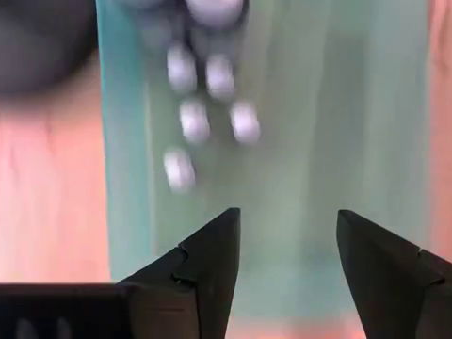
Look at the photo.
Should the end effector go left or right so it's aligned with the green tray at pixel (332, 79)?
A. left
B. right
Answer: B.
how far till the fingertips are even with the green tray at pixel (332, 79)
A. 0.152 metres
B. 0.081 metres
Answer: A.
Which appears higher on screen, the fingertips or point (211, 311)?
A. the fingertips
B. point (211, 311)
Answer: A.
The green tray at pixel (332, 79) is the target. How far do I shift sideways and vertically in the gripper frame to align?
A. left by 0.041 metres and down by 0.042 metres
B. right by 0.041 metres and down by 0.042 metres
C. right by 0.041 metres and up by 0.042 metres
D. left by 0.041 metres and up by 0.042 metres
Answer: C.
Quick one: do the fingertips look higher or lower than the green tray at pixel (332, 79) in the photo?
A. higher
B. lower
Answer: B.
